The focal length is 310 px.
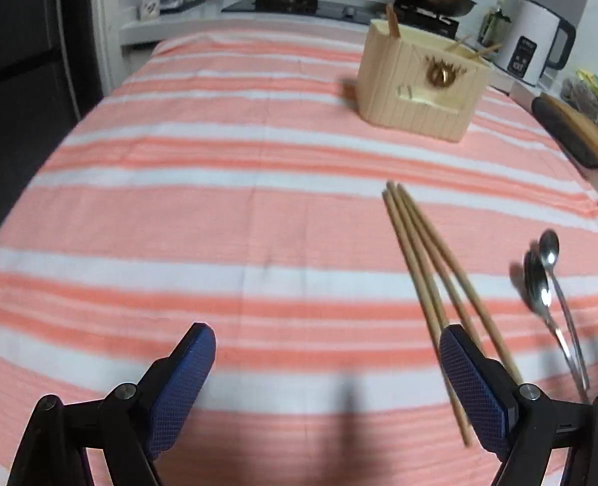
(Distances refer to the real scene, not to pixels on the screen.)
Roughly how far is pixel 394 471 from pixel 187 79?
0.539 meters

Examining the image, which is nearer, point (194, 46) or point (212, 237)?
point (212, 237)

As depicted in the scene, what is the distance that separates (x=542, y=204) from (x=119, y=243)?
19.03 inches

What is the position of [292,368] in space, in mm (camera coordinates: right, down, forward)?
(-5, 77, 179)

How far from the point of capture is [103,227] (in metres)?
0.231

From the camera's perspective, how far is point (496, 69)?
1.977 feet

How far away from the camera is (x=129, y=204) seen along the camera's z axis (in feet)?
0.817

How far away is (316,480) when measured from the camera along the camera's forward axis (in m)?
0.135

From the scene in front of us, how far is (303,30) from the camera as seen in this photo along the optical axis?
0.563 meters

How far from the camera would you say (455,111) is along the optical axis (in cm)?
34.4

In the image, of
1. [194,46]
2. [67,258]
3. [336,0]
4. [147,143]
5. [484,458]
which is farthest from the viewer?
[336,0]

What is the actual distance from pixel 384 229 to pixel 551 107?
60.1 cm

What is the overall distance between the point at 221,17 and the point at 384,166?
0.572 meters

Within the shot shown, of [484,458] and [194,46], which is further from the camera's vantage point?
[194,46]

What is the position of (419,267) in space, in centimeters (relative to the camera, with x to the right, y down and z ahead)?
(9.6, 2.0, 23.5)

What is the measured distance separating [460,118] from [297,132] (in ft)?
0.727

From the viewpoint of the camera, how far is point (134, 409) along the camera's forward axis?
0.066m

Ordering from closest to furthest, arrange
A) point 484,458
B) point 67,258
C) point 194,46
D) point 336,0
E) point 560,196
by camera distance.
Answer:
point 484,458, point 67,258, point 560,196, point 194,46, point 336,0

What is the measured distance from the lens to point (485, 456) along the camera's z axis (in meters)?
0.140

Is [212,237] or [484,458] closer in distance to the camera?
[484,458]

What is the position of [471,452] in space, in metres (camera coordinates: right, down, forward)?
(0.108, 0.137, 0.143)

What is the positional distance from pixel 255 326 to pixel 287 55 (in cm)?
53.0

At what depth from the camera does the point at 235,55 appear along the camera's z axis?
19.78 inches
